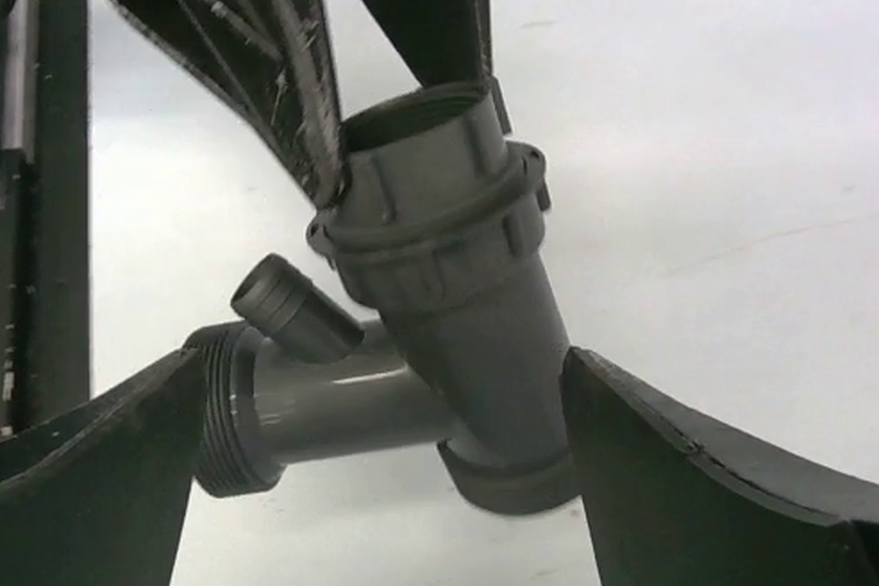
In this photo, is the ribbed collar on the right or the left side of the gripper? Return JSON. -> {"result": "right"}
Is 50 millimeters of forward travel too little to carry the fingertips to the point where they line up with the small spout? Return JSON. -> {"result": false}
Estimate from the photo: is the fitting more than 100 millimeters from the gripper's fingertips in a straight line? Return JSON. -> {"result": false}
